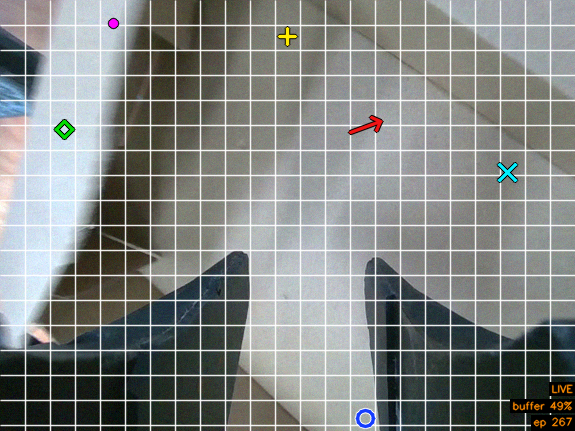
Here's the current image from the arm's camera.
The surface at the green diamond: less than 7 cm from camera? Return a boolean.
False
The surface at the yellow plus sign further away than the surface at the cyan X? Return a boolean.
True
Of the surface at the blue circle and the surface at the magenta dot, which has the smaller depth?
I'd say the surface at the magenta dot.
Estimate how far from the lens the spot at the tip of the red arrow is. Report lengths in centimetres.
Approximately 16.9 cm.
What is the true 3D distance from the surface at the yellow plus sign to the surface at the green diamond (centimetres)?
Roughly 9.7 cm.
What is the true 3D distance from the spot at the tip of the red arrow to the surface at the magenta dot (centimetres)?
Roughly 10.3 cm.
